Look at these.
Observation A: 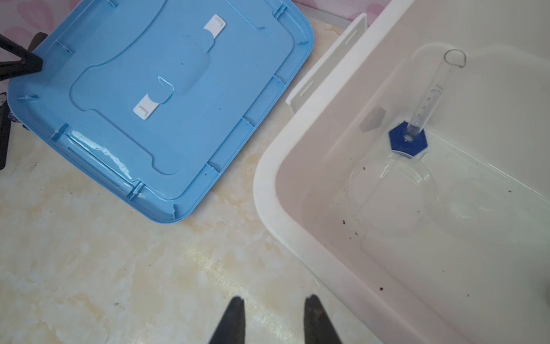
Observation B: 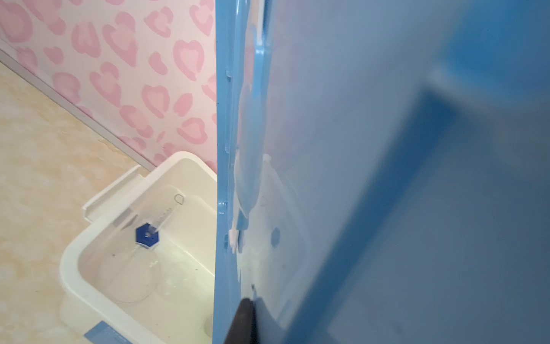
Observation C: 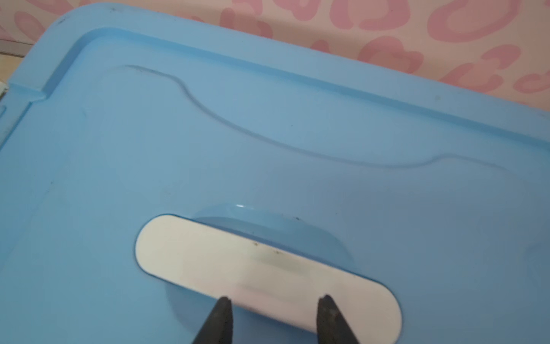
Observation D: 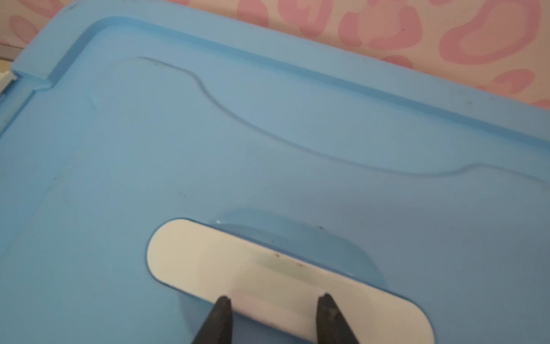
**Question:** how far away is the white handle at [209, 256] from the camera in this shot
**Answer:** About 4.0 inches

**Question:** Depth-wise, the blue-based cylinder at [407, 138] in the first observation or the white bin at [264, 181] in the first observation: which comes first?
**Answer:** The white bin

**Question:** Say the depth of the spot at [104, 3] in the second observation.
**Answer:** About 16.2 inches

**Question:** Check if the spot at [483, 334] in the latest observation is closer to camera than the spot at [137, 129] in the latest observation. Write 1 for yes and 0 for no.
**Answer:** 1

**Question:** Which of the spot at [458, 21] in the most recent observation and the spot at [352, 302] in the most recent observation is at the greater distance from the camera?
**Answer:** The spot at [458, 21] in the most recent observation

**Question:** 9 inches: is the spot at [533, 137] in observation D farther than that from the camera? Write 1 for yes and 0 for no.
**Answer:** 0

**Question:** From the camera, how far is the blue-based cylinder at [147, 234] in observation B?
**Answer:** About 18.3 inches

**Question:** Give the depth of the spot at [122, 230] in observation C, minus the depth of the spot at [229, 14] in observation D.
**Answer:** -6.0 inches

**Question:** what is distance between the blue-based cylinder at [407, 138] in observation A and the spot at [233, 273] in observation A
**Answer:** About 10.0 inches

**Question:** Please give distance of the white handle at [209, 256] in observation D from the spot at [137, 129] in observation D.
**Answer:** About 2.7 inches

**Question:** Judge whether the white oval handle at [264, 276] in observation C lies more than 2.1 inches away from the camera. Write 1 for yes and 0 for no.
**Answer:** 1

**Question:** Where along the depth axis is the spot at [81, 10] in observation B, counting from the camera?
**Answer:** About 16.6 inches

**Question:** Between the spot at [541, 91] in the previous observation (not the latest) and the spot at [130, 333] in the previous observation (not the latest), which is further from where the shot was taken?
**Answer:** The spot at [541, 91] in the previous observation (not the latest)

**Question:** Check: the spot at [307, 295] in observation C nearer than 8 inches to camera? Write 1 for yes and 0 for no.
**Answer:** 1

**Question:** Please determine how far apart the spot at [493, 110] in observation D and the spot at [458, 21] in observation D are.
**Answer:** About 5.7 inches

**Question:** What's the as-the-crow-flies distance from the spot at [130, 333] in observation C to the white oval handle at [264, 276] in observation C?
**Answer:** About 2.2 inches

